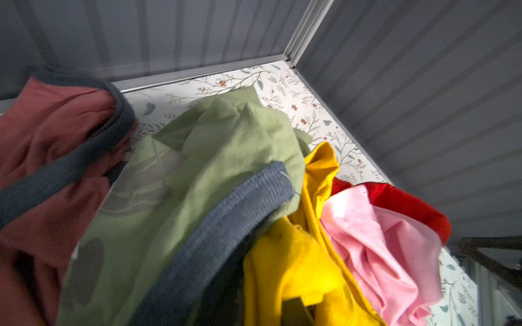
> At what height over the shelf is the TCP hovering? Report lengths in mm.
160
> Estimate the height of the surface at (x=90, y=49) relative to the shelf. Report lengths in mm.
33
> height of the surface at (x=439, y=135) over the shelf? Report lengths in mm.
117
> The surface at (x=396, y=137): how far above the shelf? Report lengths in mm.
48
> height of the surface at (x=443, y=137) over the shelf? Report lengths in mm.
120
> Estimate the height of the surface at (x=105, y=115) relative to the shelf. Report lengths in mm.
31
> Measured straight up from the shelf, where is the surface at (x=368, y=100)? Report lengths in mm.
54
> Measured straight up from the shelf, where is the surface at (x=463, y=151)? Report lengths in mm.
129
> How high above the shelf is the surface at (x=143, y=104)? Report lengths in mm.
0
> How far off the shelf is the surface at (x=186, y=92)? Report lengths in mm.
0
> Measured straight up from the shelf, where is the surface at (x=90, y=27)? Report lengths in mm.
61
